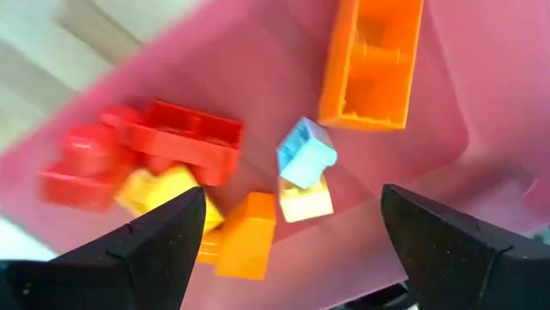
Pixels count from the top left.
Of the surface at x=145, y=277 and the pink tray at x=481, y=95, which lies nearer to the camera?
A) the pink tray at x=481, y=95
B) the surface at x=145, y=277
B
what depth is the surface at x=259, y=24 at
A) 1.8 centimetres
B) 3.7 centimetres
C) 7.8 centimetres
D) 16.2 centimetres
D
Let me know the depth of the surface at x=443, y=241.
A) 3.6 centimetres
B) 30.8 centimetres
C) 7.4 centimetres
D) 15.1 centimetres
C
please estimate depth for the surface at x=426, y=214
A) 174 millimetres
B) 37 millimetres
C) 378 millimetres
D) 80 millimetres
D
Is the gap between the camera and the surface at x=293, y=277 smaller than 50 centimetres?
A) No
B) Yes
B
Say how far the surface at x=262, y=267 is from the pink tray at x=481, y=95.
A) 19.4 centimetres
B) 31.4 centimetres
A
